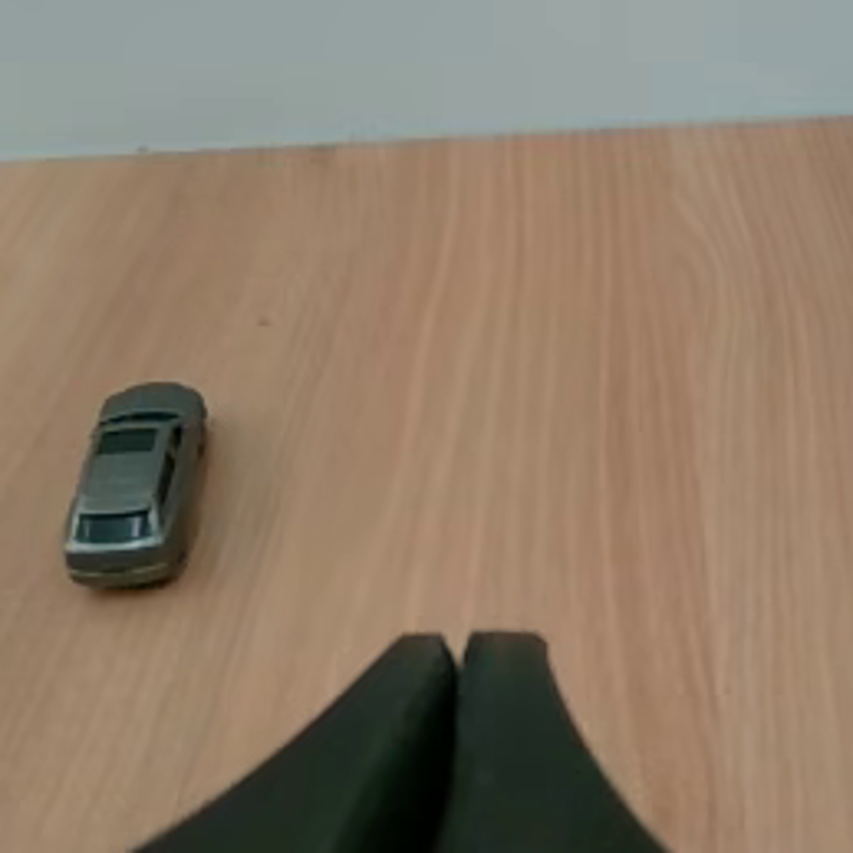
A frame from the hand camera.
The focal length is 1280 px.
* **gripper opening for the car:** 2.8 cm.
